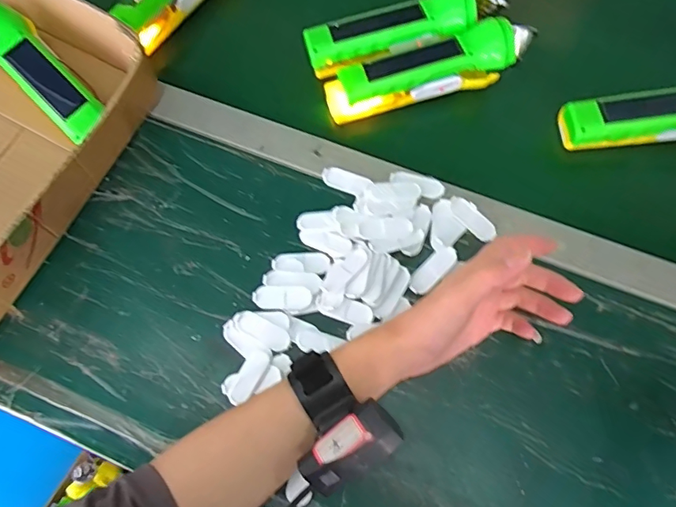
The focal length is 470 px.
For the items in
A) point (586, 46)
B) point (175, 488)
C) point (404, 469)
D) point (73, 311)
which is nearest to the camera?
point (175, 488)

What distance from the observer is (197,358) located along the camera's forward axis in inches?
15.64

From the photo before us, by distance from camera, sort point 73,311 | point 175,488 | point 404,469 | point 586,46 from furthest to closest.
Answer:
point 586,46 → point 73,311 → point 404,469 → point 175,488

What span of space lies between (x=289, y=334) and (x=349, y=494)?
13.6cm

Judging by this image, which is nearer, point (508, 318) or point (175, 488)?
point (175, 488)

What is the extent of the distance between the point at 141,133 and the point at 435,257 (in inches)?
12.22

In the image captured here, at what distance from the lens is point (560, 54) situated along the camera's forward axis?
2.445 ft

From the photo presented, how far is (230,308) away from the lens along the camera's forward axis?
1.348ft

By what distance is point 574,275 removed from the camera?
16.32 inches

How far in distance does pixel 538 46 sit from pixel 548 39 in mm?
16

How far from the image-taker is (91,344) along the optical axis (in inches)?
15.82

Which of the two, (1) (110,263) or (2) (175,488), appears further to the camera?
(1) (110,263)

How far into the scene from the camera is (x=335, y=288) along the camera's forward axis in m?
0.41

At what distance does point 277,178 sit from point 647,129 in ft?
1.12

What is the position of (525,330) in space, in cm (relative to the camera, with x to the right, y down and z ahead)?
(15.1, 6.3, 37.9)

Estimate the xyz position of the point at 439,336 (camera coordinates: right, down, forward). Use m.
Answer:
(0.070, 0.058, 0.325)

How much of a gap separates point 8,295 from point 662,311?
556mm

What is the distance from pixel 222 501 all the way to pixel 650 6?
0.87 m

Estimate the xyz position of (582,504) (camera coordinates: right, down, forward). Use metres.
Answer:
(0.187, 0.192, 0.348)

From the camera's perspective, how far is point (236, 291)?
0.42m

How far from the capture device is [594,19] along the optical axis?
0.72 m

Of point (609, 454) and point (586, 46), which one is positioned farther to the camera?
point (586, 46)

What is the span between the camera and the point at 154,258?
42.9cm
